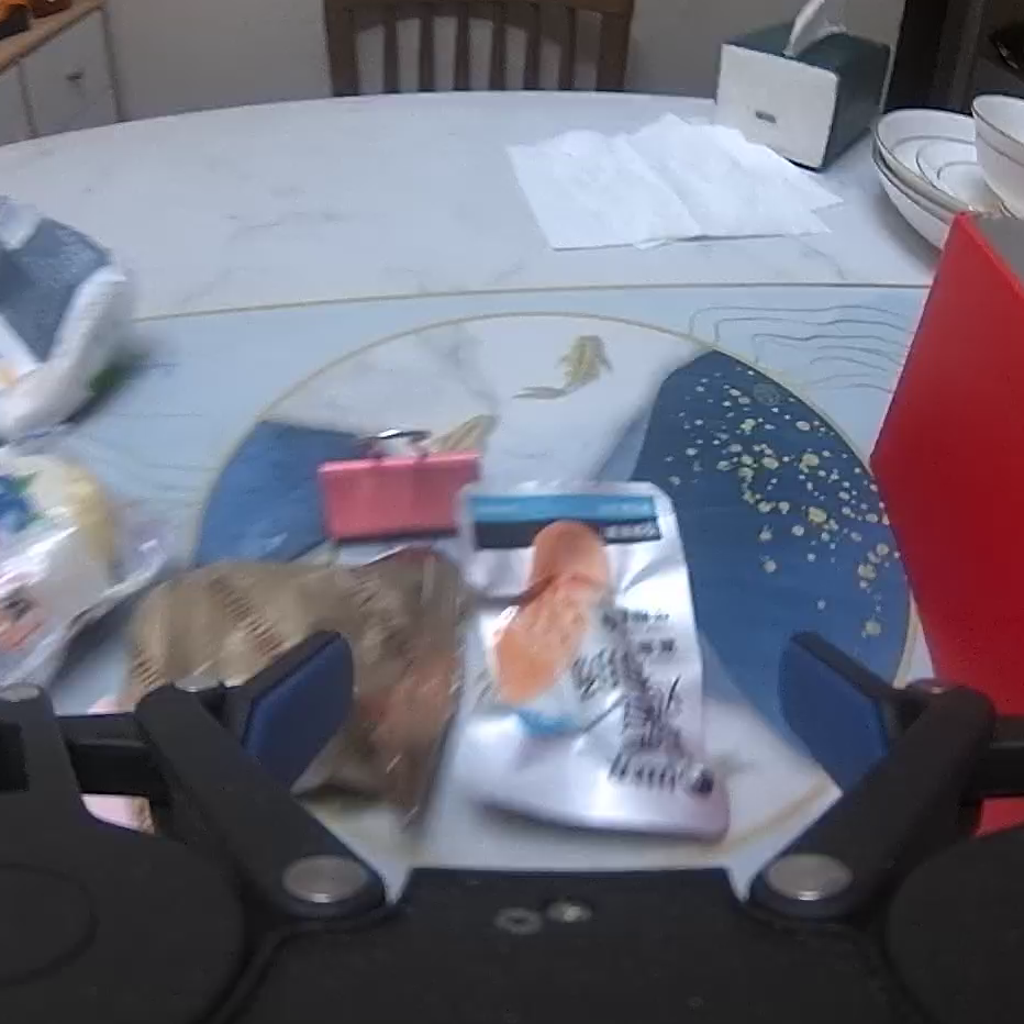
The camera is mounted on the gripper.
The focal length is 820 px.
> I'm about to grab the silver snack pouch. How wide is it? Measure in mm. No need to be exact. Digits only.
61
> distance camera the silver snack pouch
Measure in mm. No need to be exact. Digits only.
200
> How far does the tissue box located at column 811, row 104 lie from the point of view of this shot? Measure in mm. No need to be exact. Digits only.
490
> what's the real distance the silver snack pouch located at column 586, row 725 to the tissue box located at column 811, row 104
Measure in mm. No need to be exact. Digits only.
444
